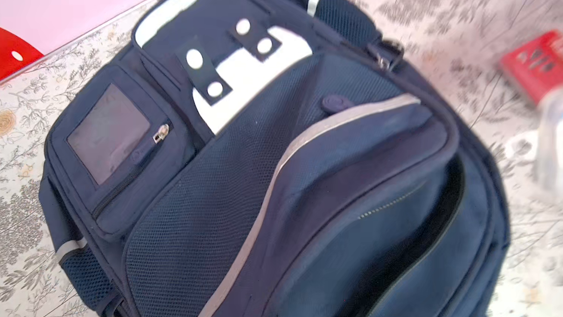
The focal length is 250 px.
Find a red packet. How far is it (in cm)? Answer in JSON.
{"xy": [547, 63], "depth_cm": 27.8}
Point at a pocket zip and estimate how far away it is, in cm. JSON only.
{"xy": [163, 130], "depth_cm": 23.3}
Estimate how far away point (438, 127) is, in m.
0.120
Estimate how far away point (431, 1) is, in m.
0.326
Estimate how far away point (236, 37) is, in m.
0.247
